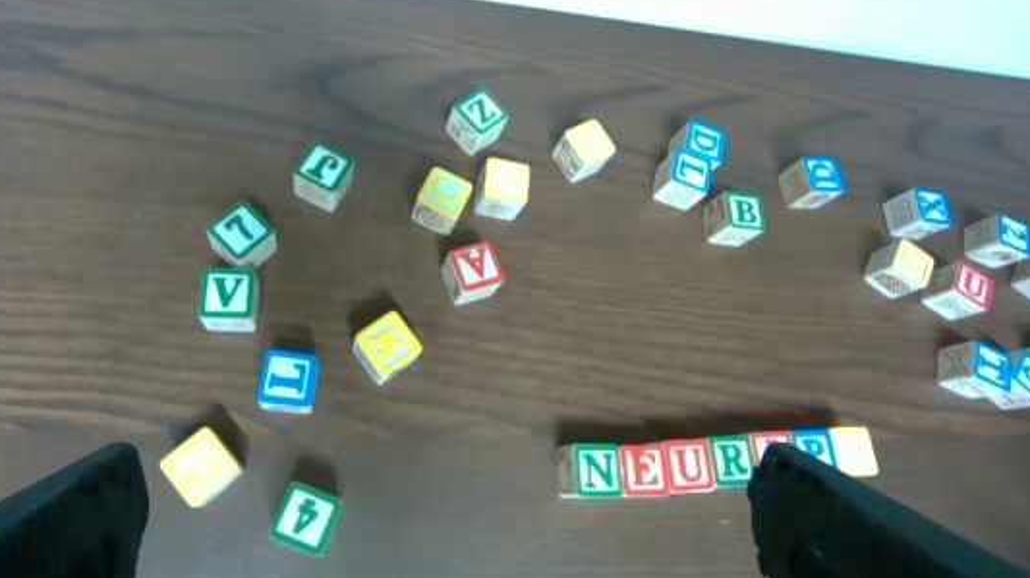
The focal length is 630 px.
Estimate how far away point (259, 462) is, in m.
0.36
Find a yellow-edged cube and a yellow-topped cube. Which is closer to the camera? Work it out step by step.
Yellow-edged cube: pixel (445, 192), depth ≈ 41.7 cm
Yellow-topped cube: pixel (200, 466), depth ≈ 33.1 cm
Comparison: 33.1 < 41.7
Answer: yellow-topped cube
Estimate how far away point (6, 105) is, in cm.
41.2
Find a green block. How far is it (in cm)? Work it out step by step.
Pixel: (729, 447)
Opposite edges: (730, 438), (734, 486)
Apparent size = √((734 - 730)² + (486 - 438)²) = 48 px
Real size ≈ 2.9 cm
Depth = focal length · real size / apparent size = 630 · 2.9 / 48 = 38.1 cm
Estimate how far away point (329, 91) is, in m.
0.46
